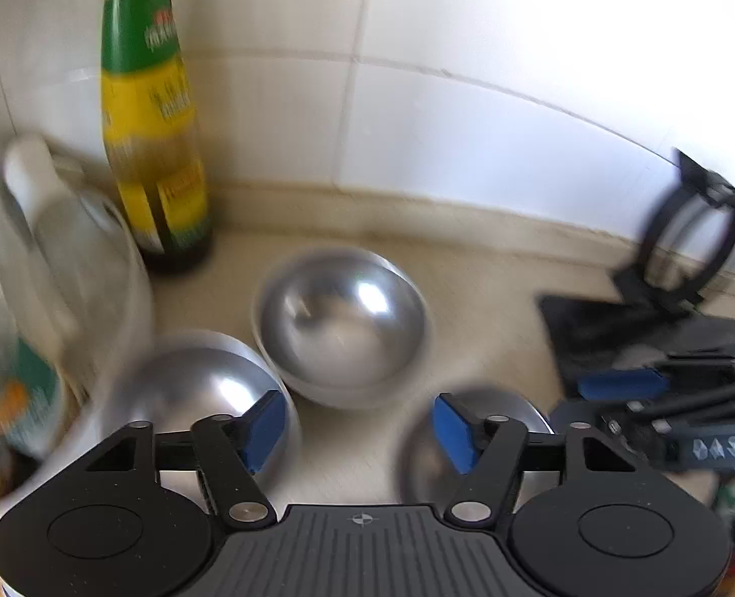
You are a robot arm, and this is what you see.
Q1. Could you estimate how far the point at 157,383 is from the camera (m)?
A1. 0.185 m.

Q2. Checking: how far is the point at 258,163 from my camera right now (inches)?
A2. 11.7 in.

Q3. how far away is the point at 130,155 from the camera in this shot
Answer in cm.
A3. 18.8 cm.

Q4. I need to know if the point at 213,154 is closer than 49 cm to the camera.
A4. Yes.

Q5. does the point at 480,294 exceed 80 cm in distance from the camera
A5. No.

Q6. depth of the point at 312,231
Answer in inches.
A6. 13.6 in.

